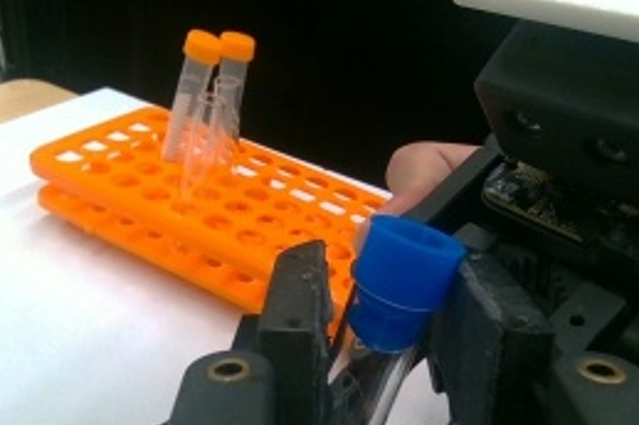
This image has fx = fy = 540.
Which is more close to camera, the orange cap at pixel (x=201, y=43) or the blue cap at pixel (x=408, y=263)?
the blue cap
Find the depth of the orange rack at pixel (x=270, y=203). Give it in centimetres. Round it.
34 cm
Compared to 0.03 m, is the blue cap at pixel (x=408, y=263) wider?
no
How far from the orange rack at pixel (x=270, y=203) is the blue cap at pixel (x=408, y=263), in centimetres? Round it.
26 cm
